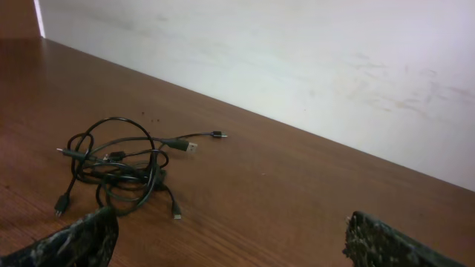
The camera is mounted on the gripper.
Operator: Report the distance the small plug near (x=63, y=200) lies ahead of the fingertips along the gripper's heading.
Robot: 0.153 meters
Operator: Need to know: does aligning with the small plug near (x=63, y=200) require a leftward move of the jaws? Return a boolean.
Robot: True
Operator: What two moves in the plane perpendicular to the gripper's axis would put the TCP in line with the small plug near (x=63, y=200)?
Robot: 0.207 meters left; 0.121 meters down
